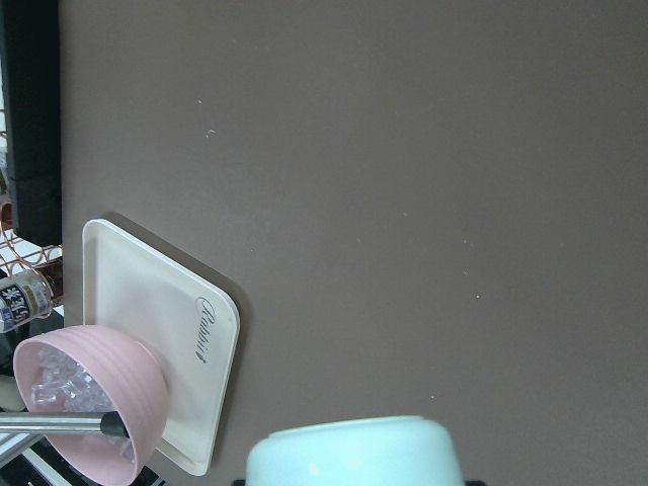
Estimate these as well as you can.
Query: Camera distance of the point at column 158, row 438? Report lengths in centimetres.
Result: The depth of the point at column 158, row 438 is 53.4 centimetres.
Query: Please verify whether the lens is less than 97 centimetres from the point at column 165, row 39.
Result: yep
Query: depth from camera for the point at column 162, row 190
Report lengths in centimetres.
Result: The distance from the camera to the point at column 162, row 190 is 46.9 centimetres.
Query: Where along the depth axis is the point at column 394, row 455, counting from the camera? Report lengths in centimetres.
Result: Relative to the camera, the point at column 394, row 455 sits at a depth of 12.3 centimetres.
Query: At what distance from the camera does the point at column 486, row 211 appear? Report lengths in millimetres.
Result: The point at column 486, row 211 lies at roughly 326 millimetres from the camera.
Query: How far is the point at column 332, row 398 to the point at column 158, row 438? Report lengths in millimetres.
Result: distance from the point at column 332, row 398 to the point at column 158, row 438 is roughly 220 millimetres
